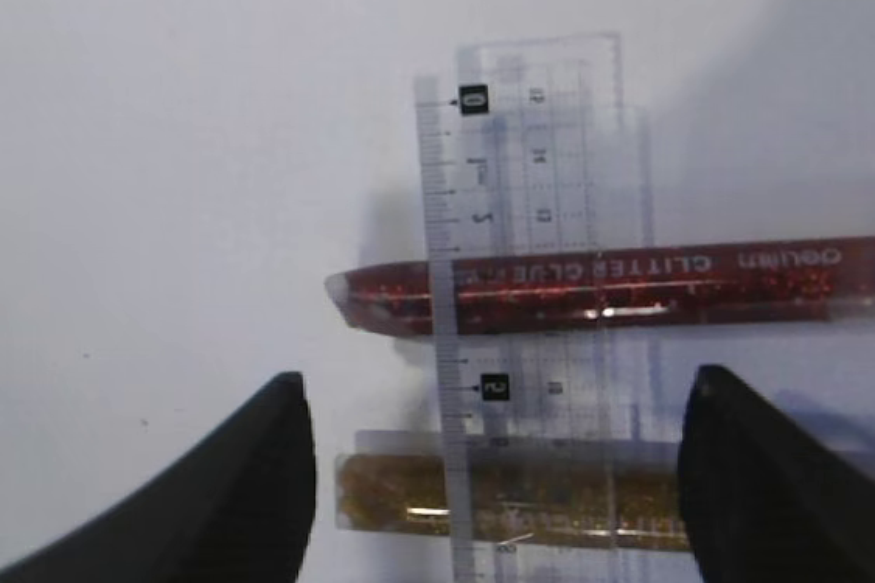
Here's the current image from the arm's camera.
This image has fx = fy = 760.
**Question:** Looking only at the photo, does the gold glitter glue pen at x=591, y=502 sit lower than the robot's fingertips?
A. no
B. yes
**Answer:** B

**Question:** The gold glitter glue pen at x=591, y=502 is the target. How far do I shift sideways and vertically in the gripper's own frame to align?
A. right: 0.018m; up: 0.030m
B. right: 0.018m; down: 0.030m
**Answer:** B

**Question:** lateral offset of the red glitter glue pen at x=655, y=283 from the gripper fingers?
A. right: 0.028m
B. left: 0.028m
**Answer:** A

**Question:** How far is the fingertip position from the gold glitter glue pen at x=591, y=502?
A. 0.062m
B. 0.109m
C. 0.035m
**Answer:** C

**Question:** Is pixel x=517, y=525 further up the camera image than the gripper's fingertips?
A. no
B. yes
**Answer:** A

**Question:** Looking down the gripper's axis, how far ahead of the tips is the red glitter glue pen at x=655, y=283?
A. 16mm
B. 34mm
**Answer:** A

